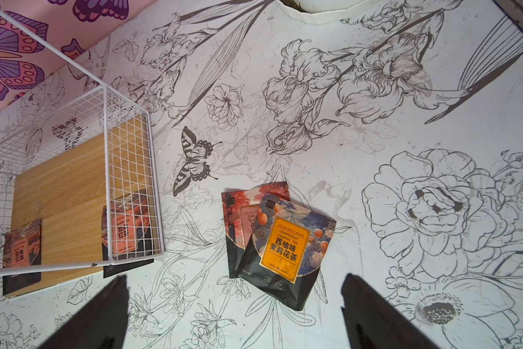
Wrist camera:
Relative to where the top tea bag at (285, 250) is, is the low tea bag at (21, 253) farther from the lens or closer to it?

Farther.

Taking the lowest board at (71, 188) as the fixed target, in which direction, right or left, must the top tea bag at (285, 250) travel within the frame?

Left.

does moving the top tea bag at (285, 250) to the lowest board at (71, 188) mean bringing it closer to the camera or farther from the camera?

Farther.

